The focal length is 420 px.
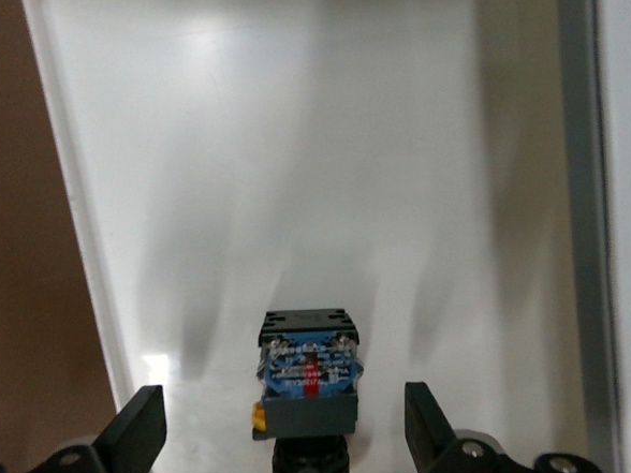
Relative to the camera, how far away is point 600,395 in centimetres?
15.3

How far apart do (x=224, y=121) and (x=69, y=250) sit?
9.7 centimetres

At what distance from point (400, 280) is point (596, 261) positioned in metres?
0.085

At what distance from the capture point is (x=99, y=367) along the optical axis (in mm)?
205

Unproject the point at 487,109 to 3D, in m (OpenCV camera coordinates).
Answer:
(0.082, -0.060, 0.198)

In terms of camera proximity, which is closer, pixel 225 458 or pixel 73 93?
pixel 73 93

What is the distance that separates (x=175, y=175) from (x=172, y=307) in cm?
6.4

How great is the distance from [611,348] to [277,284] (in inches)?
5.40

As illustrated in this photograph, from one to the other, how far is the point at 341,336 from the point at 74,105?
0.157m

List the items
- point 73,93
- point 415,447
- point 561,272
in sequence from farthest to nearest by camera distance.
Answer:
point 561,272 → point 73,93 → point 415,447

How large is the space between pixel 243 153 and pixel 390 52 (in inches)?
3.24

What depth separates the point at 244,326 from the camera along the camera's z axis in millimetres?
206

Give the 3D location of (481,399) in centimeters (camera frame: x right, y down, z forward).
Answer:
(8.8, 8.7, 21.9)

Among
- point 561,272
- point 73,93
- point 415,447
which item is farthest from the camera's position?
point 561,272

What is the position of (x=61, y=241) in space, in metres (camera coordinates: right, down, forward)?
(-0.121, 0.003, 0.195)

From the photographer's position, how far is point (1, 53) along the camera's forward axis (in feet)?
0.598

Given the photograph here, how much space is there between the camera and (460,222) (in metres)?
0.204

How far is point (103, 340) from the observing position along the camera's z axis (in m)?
0.197

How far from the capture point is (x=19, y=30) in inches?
7.16

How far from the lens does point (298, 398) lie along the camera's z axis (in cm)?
15.0

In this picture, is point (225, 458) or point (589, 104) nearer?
point (589, 104)

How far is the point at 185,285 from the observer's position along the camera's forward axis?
0.660 ft

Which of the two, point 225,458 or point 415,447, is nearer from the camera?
point 415,447
